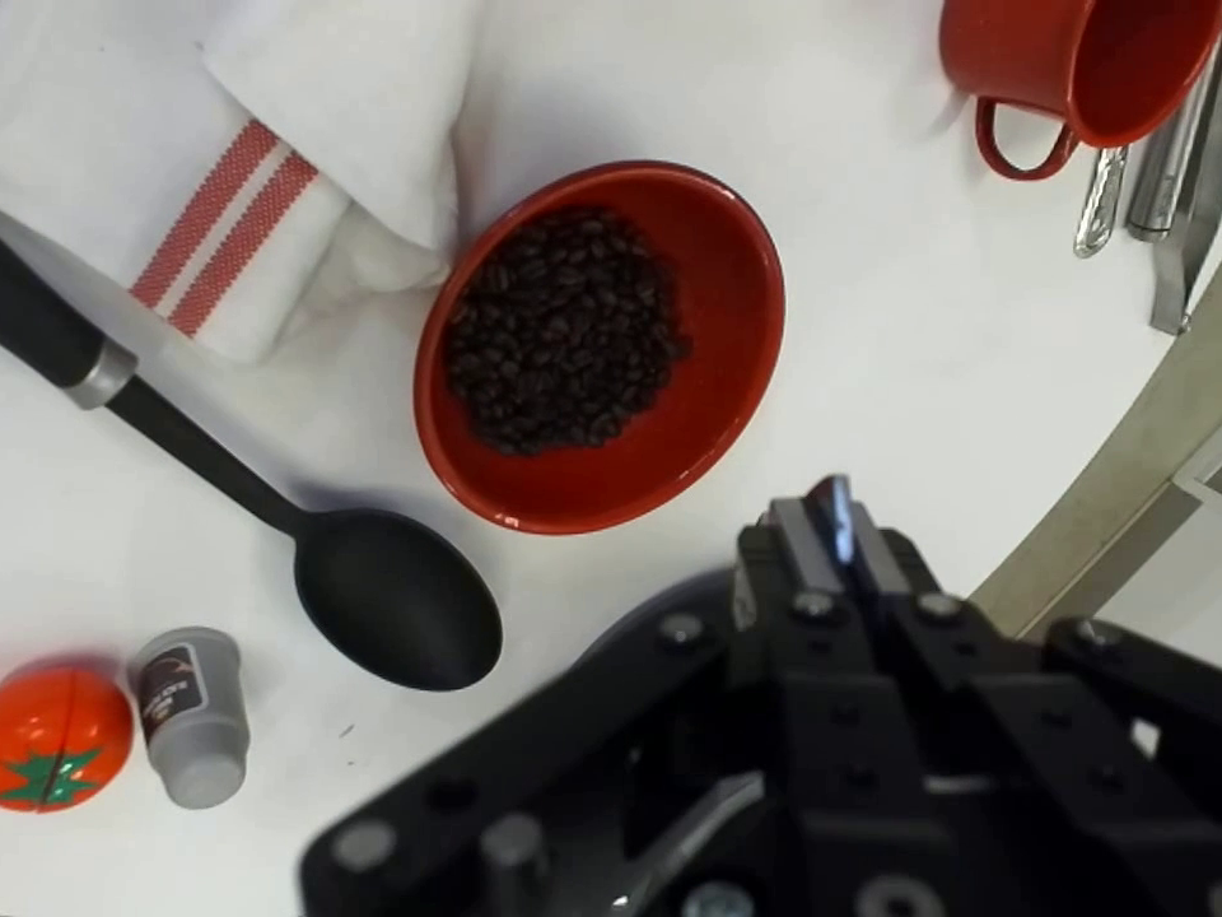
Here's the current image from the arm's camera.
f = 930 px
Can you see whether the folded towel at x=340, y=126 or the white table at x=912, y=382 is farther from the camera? the white table
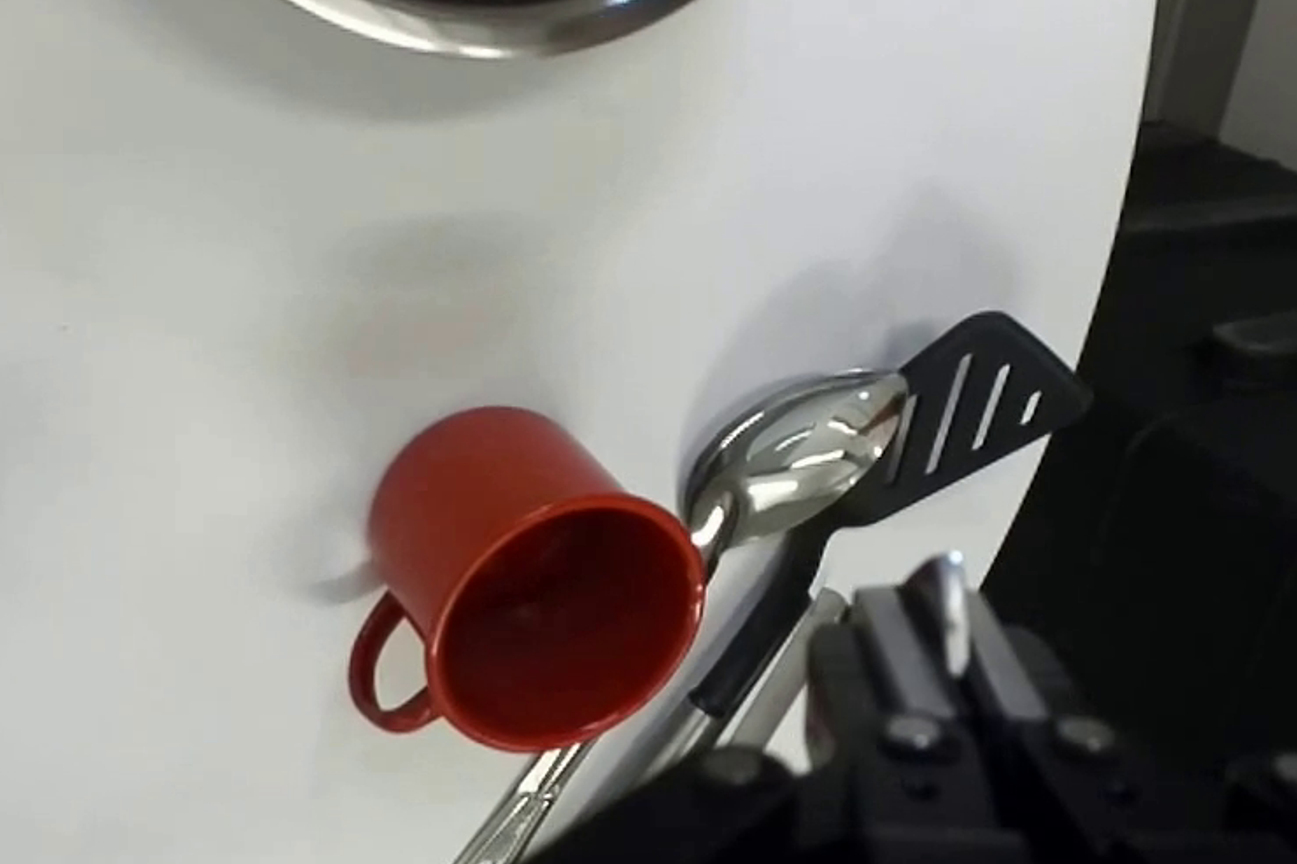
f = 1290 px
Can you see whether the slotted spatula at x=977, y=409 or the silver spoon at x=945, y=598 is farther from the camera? the slotted spatula
